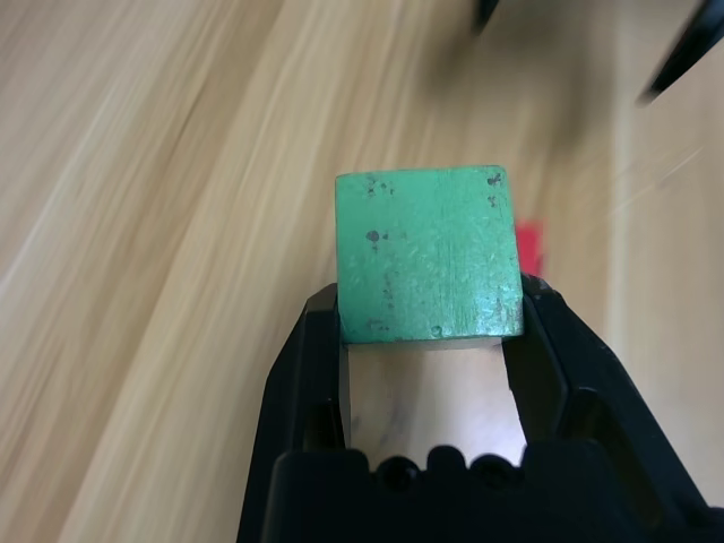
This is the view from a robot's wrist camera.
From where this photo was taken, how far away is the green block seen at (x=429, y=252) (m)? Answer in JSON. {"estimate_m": 0.113}
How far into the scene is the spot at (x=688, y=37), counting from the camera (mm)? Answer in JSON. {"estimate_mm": 170}
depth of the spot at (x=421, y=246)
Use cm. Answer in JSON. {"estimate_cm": 11.3}
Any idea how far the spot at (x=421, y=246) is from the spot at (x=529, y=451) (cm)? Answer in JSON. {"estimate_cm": 6.0}
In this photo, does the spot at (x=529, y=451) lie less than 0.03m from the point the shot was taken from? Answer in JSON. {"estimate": false}
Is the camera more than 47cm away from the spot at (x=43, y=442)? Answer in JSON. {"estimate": false}
